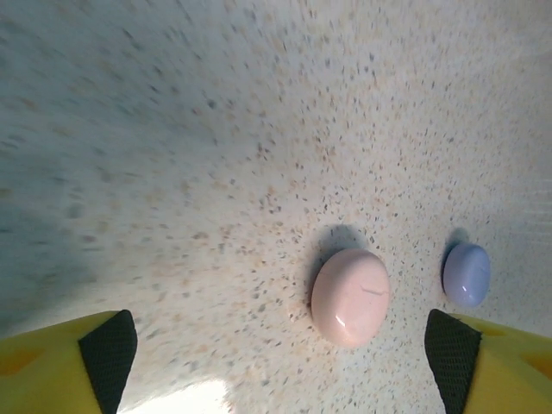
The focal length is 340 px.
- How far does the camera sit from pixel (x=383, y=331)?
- approx. 21.0 centimeters
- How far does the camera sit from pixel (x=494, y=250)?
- approx. 32.0 centimeters
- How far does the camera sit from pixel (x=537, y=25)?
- approx. 37.3 centimeters
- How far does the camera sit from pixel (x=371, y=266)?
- approx. 16.5 centimeters
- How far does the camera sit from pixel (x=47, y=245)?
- approx. 10.0 centimeters
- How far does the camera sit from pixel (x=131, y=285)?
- approx. 11.6 centimeters
